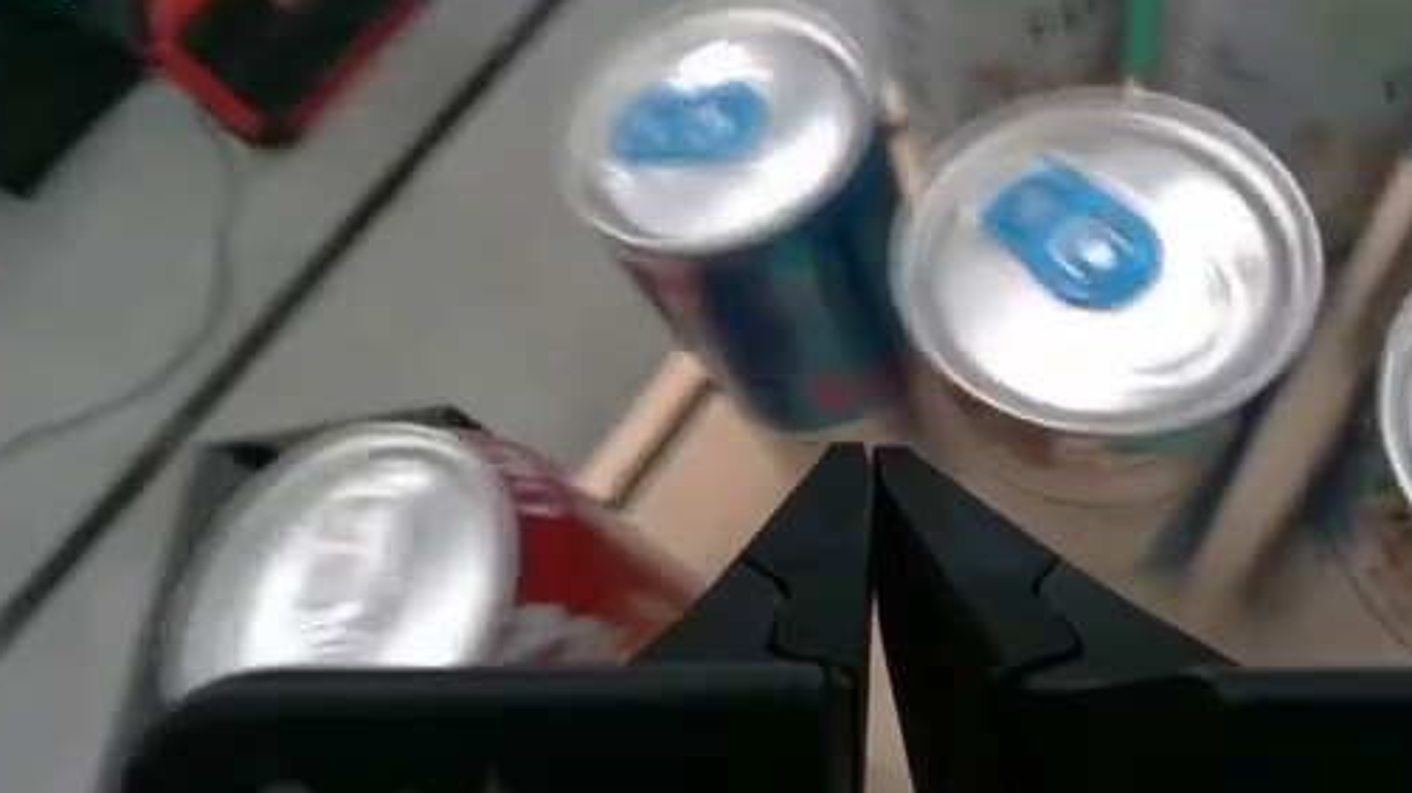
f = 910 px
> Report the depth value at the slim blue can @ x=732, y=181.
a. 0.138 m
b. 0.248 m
a
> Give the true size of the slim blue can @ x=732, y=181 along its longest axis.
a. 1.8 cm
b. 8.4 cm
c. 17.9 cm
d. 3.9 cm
b
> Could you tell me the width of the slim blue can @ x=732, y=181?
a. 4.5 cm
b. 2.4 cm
a
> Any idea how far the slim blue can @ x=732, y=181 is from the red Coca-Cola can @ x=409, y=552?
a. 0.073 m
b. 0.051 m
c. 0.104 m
a
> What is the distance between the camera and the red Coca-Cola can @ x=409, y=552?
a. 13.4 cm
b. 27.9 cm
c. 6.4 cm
a
